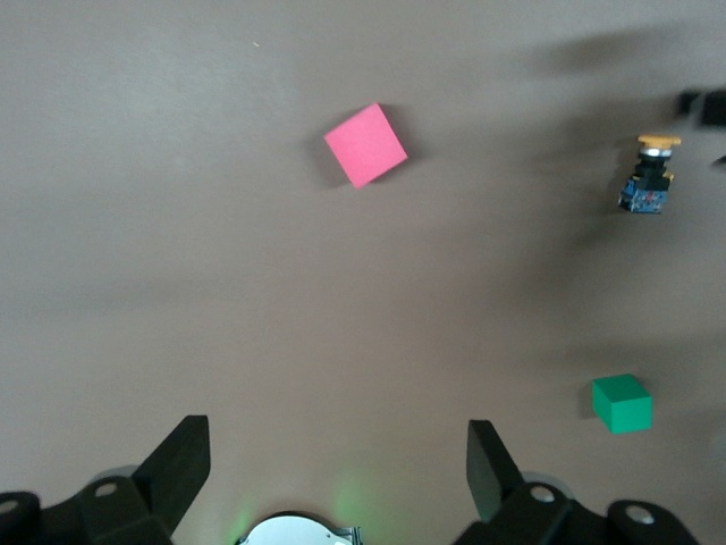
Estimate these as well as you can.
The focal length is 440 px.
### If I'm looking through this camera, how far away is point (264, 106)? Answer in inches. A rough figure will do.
around 18 in

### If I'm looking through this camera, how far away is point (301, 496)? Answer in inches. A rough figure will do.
around 26 in

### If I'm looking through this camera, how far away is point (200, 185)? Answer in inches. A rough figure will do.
around 19 in

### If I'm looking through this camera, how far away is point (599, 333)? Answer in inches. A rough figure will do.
around 22 in

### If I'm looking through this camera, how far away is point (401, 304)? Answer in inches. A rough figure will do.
around 21 in

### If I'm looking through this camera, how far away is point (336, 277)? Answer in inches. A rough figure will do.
around 21 in

